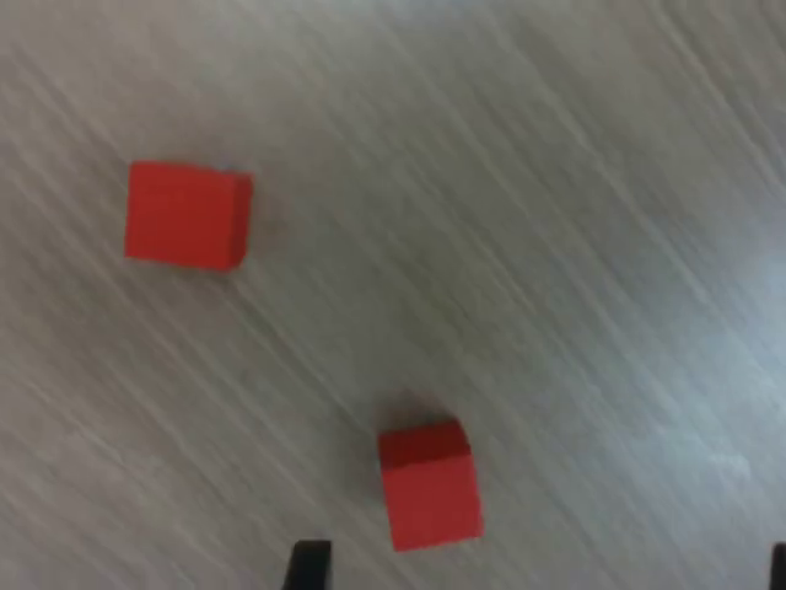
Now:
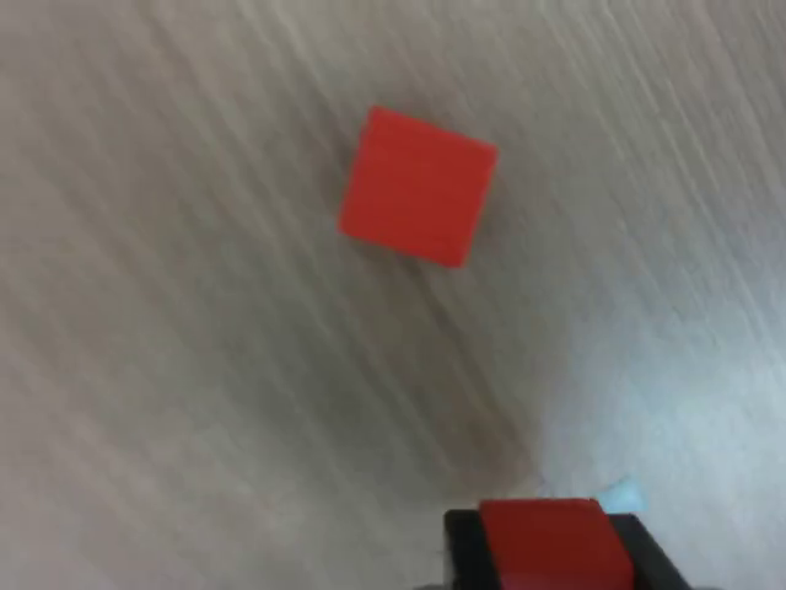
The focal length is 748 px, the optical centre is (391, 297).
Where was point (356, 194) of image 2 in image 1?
[134, 227]
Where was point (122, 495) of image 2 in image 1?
[26, 495]
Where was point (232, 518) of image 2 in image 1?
[117, 500]
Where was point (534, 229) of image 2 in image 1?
[309, 232]
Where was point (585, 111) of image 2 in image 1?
[326, 136]
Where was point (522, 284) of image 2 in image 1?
[310, 277]
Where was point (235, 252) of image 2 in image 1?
[76, 287]
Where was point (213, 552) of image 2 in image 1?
[107, 531]
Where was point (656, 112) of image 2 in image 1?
[382, 128]
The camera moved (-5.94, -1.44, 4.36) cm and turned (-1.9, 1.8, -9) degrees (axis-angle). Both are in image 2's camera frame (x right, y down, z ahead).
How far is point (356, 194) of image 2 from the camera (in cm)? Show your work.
Match in image 1: (134, 227)
Lens distortion: small
Without the rotation = (134, 227) rotated by (1.9, -1.8, 9) degrees = (123, 159)
Shift in x = 123 − 356 = -233 px
Pixels from centre = 123 − 391 = -268 px
Depth = (focal length × move right − pixels from centre × move ahead) / shift = (748 × (-5.94) − (-268) × 4.36) / (-233) = (-4443.12 − (-1168.48)) / (-233) = -3274.64 / (-233) = 14.1 cm
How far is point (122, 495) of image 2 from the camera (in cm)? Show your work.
Match in image 1: (26, 495)
Lens distortion: small
Without the rotation = (26, 495) rotated by (1.9, -1.8, 9) degrees = (-26, 410)
Shift in x = -26 − 122 = -148 px
Pixels from centre = -26 − 391 = -417 px
Depth = (focal length × move right − pixels from centre × move ahead) / shift = (748 × (-5.94) − (-417) × 4.36) / (-148) = (-4443.12 − (-1818.12)) / (-148) = -2625 / (-148) = 17.7 cm
